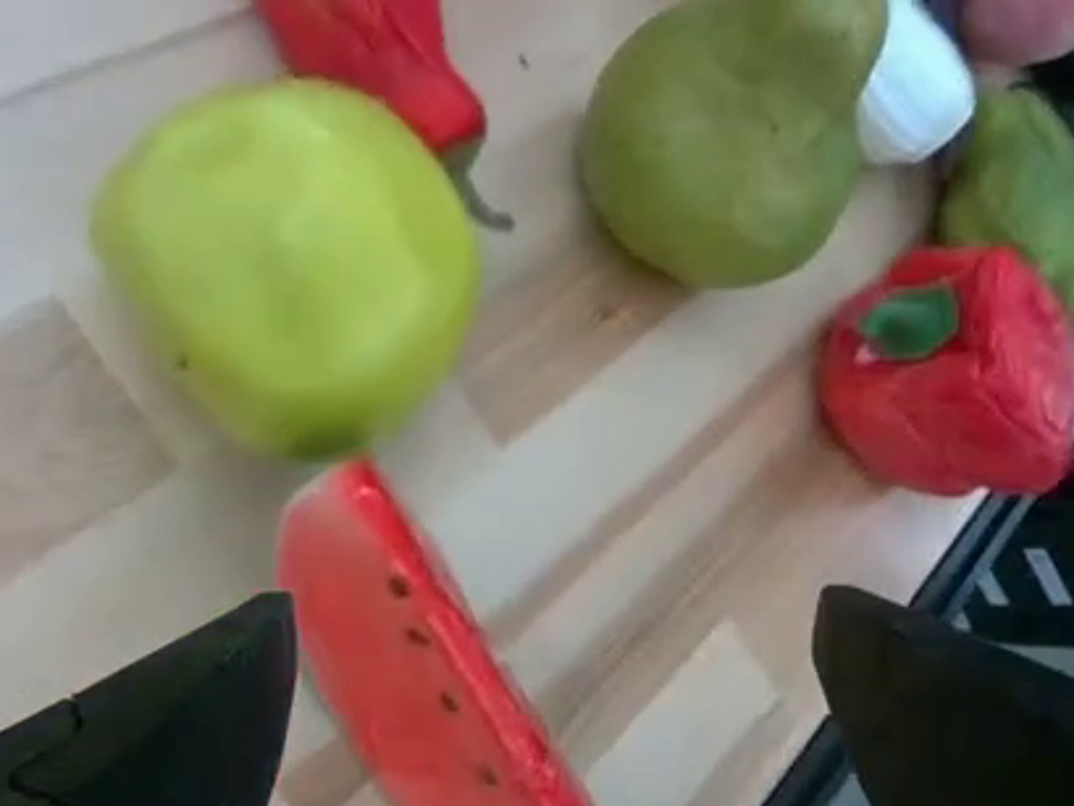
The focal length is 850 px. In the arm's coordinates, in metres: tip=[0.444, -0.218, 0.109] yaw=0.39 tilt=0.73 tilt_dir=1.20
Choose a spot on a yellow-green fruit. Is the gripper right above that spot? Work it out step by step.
Yellow-green fruit: pixel (279, 227)
Spot straight below the gripper: (384, 623)
Gap right in the image ~ -0.023 m
Gap up in the image ~ 0.067 m
Image right, in the arm's axes = (cos(yaw), sin(yaw)) = (cos(0.39), sin(0.39)) = (0.925, 0.380)
Image up, in the arm's axes = (-sin(yaw), cos(yaw)) = (-0.380, 0.925)
Move = gap right * image right + gap up * image up = -0.023 * (0.925, 0.380) + 0.067 * (-0.380, 0.925) = (-0.047, 0.053) m
Goal = tip + move = (0.444, -0.218) + (-0.047, 0.053) = (0.397, -0.165) m
Distance to move = sqrt((-0.047)**2 + 0.053**2) = 0.071 m
Lined up (within 0.02 m)? 0.071 >= 0.02, so no
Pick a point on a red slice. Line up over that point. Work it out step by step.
Red slice: pixel (445, 731)
Spot straight below the gripper: (384, 623)
Gap right in the image ~ 0.017 m
Gap up in the image ~ -0.021 m
Image right, in the arm's axes = (cos(yaw), sin(yaw)) = (cos(0.39), sin(0.39)) = (0.925, 0.380)
Image up, in the arm's axes = (-sin(yaw), cos(yaw)) = (-0.380, 0.925)
Move = gap right * image right + gap up * image up = 0.017 * (0.925, 0.380) + (-0.021) * (-0.380, 0.925) = (0.024, -0.013) m
Goal = tip + move = (0.444, -0.218) + (0.024, -0.013) = (0.468, -0.231) m
Distance to move = sqrt(0.024**2 + (-0.013)**2) = 0.027 m
Lined up to begin with (within 0.02 m)? 0.027 >= 0.02, so no
